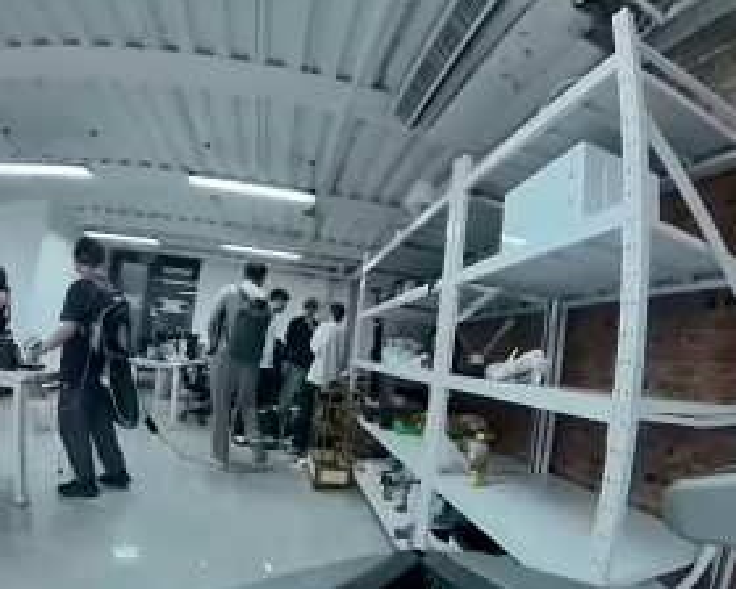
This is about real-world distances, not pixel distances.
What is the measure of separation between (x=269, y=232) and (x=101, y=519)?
418.4 centimetres

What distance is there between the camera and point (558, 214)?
1036 millimetres

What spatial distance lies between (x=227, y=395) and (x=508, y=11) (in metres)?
3.217

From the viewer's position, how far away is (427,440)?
5.058ft

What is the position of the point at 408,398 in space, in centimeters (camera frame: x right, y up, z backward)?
(32.0, -83.2, -309.1)

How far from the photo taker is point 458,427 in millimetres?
1964

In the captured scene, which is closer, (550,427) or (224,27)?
(550,427)

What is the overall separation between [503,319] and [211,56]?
252.4 centimetres

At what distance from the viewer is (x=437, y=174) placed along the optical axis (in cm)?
376.0

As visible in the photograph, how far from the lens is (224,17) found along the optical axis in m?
2.149

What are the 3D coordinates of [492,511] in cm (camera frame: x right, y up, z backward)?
(39.2, -69.1, -110.1)

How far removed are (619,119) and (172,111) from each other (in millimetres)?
3357

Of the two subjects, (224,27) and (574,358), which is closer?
(574,358)

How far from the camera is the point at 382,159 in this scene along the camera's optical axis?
3.799m

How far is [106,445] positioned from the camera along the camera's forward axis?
229.7 centimetres

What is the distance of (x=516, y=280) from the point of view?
1474 mm

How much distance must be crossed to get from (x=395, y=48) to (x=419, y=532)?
267.4 cm

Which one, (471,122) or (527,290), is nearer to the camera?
(527,290)

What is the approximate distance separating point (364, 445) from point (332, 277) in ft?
9.540

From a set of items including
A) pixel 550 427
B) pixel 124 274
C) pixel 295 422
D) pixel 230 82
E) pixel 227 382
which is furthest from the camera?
pixel 124 274

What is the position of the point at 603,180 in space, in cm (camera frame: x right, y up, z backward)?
(61.6, 32.7, -95.4)

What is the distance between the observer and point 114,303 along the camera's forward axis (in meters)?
2.360

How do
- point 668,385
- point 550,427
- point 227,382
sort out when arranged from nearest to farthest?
point 668,385, point 550,427, point 227,382
